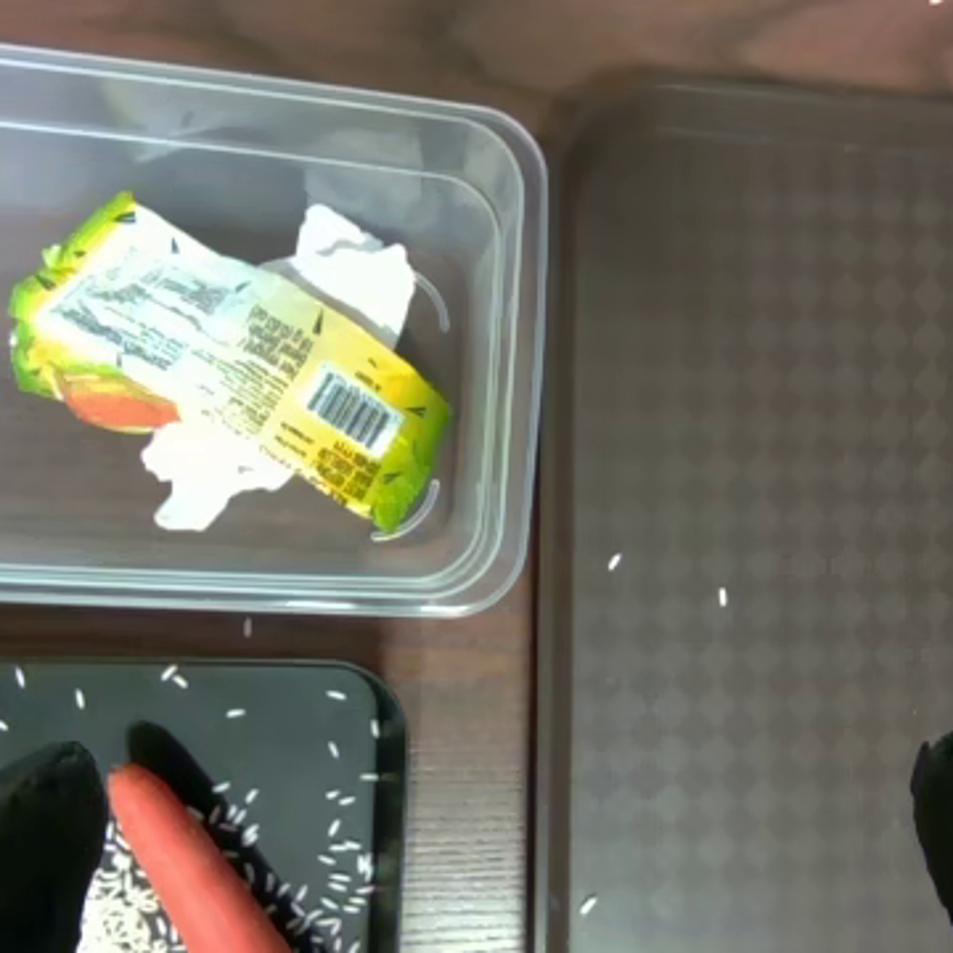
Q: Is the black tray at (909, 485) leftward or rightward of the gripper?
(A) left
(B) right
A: (B) right
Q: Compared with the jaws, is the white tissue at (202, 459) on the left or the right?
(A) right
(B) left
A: (B) left
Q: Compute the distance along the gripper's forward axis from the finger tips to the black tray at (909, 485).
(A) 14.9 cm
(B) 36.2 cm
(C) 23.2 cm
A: (C) 23.2 cm
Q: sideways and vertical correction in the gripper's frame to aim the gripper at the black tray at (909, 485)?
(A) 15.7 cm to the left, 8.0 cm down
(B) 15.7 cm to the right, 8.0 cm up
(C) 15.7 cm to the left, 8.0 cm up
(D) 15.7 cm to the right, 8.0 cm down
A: (D) 15.7 cm to the right, 8.0 cm down
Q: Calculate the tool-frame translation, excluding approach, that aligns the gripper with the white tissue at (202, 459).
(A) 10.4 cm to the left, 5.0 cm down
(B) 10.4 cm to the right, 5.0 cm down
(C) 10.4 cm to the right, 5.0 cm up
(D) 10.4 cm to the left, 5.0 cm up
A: (A) 10.4 cm to the left, 5.0 cm down
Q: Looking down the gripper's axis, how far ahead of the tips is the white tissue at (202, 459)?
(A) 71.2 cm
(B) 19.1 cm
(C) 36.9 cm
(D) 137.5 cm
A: (B) 19.1 cm
